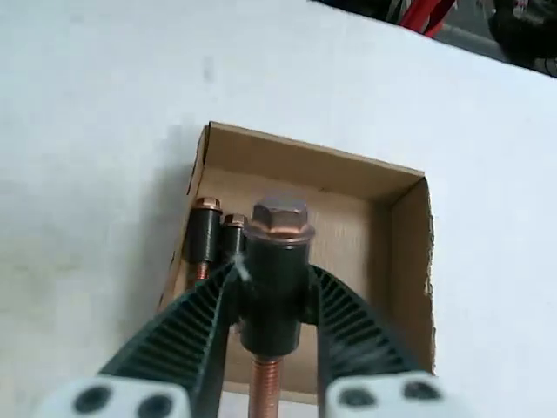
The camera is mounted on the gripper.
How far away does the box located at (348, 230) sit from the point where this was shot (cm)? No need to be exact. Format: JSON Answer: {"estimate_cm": 29}
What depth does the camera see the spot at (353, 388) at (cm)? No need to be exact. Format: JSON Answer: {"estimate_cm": 8}
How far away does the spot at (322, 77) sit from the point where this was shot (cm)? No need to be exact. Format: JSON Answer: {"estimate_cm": 34}
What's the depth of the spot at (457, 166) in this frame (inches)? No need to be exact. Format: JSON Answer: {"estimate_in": 13}
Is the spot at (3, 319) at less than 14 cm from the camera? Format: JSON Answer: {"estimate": false}
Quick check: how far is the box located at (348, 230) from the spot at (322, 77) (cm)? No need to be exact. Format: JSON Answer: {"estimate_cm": 14}
